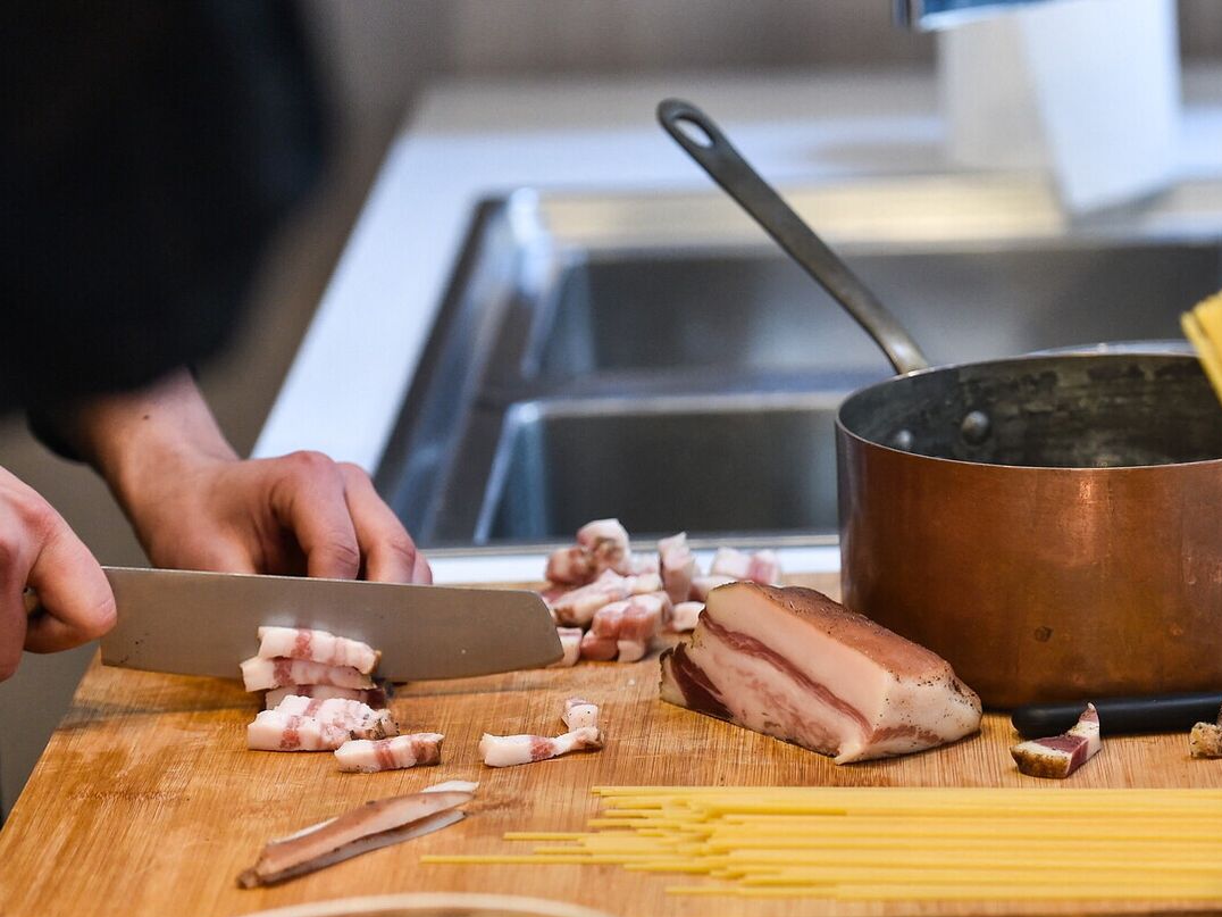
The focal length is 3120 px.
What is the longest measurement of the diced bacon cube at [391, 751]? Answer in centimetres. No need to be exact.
3 cm

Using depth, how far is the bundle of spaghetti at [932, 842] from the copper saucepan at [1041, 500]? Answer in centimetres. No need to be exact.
12 cm

